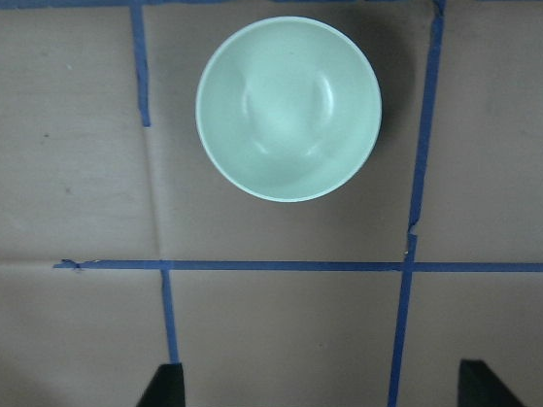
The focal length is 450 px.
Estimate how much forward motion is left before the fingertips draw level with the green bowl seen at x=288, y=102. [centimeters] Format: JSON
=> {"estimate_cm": 22.7}
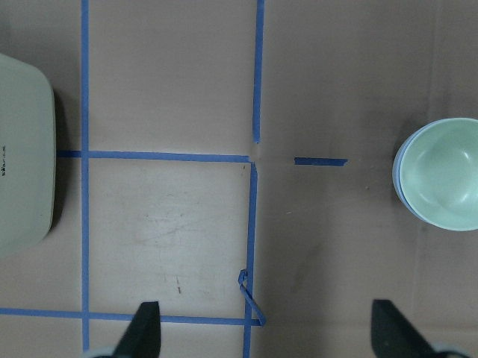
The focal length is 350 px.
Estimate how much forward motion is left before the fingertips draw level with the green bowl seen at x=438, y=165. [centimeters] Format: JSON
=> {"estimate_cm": 31.8}
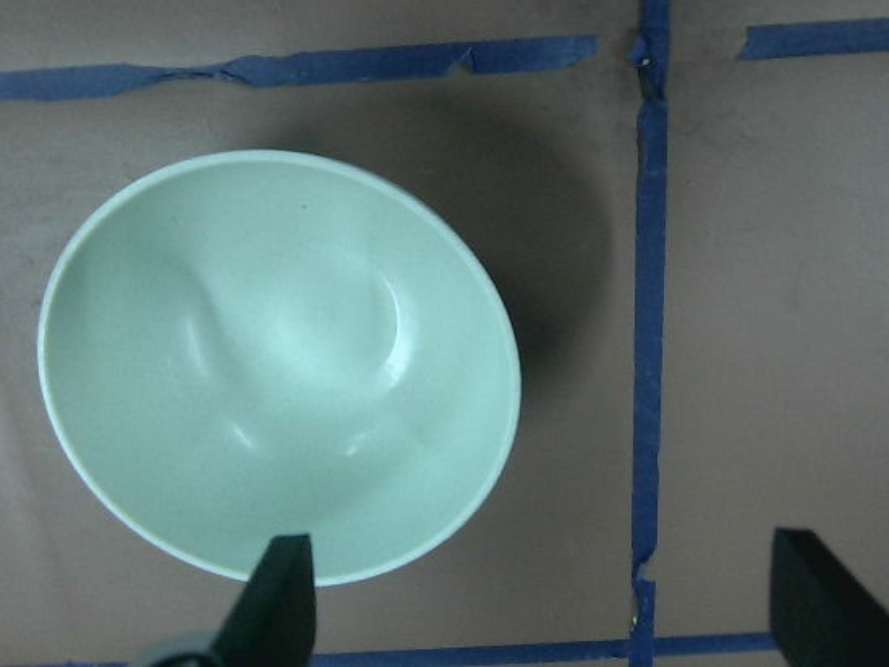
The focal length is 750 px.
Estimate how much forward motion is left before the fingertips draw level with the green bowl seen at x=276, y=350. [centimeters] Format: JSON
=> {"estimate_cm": 10.5}
